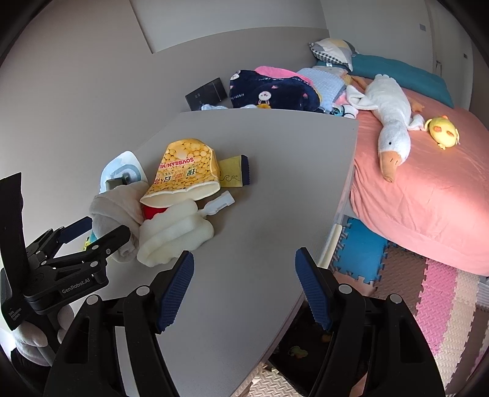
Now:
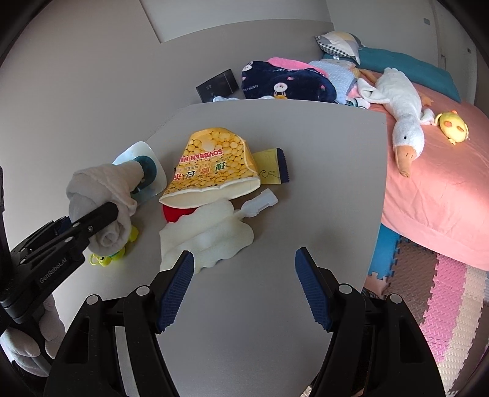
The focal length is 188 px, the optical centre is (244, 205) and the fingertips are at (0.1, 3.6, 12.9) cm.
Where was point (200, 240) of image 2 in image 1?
[168, 232]
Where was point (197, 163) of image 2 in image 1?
[173, 169]
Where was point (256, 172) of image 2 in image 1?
[217, 177]
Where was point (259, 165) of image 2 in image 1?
[224, 171]
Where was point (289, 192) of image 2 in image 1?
[249, 194]
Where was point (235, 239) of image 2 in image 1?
[196, 233]
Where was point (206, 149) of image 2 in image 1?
[180, 157]
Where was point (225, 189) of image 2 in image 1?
[191, 192]
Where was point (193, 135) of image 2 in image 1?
[169, 146]
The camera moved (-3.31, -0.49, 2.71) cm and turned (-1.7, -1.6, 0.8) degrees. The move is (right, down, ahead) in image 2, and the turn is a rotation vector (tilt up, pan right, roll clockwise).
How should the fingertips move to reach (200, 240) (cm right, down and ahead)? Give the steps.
Match in image 1: (168, 232)
Lens distortion: too large to triangulate
Estimated depth: about 14.0 cm
Right of the camera = (x - centre x) * depth / focal length = (200 - 244) * 14.0 / 188 = -3.3 cm
Down from the camera = (y - centre y) * depth / focal length = (240 - 205) * 14.0 / 188 = 2.6 cm
Offset = (right, down, depth) - fingertips = (-3.3, 2.6, 14.0) - (0.1, 3.6, 12.9) = (-3.4, -1.0, 1.1) cm
If I closed now, would that point be between the fingertips? maybe
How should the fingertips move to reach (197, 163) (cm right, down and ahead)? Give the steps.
Match in image 1: (173, 169)
Lens distortion: too large to triangulate
Estimated depth: about 19.6 cm
Right of the camera: about -5.0 cm
Down from the camera: about -4.5 cm
Offset = (right, down, depth) - fingertips = (-5.0, -4.5, 19.6) - (0.1, 3.6, 12.9) = (-5.1, -8.1, 6.7) cm
If I closed now, would that point be between the fingertips? no
